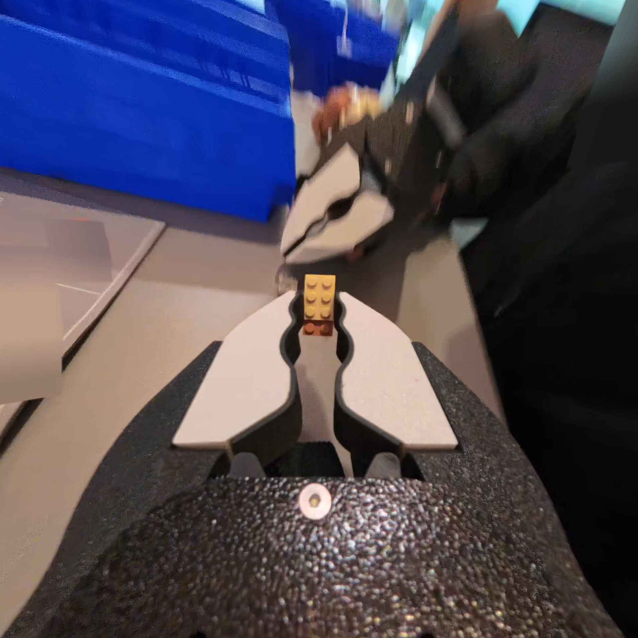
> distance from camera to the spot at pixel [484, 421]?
~7 cm
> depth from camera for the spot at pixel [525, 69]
~13 cm
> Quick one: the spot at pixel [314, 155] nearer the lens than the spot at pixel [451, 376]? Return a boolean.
false
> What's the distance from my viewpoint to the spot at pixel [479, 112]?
~15 cm
